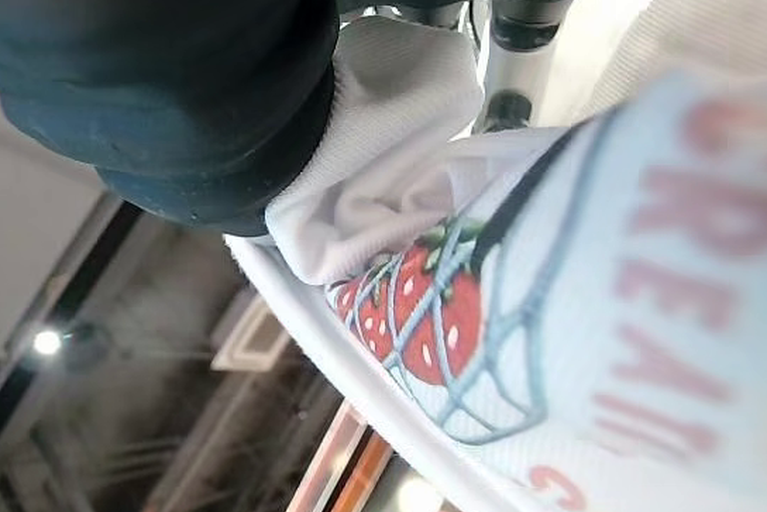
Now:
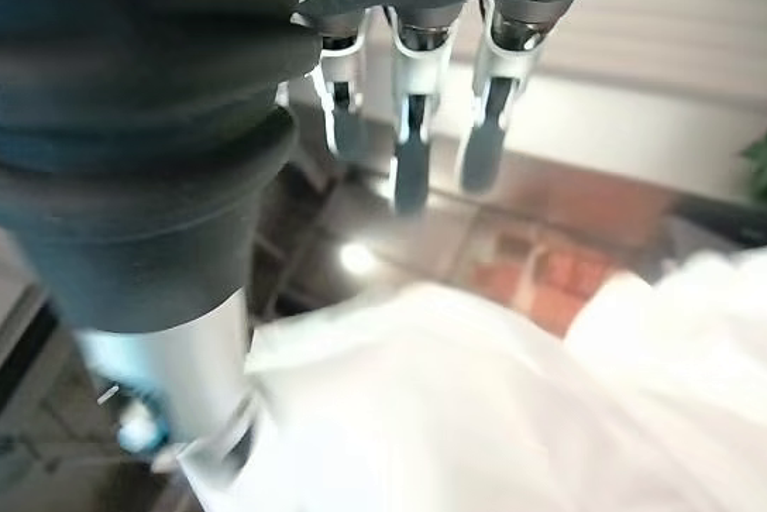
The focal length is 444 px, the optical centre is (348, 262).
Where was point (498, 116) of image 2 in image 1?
moved
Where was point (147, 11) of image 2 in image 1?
on the gripper
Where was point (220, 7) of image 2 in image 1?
on the gripper
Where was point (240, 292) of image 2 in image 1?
moved
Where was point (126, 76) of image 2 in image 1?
on the gripper
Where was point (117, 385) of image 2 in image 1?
moved
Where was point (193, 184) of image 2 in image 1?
on the gripper
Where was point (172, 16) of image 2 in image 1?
on the gripper
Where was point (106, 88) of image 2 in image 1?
on the gripper
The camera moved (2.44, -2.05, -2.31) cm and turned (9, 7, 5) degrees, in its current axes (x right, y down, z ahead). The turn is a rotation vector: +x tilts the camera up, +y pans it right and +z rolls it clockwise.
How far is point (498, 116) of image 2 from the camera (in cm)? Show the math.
Match in image 1: it moved, so can't triangulate
Depth ≈ 15.7 cm
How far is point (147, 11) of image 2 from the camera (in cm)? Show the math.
Match in image 1: it moves with the camera, so can't triangulate
Depth ≈ 4.4 cm
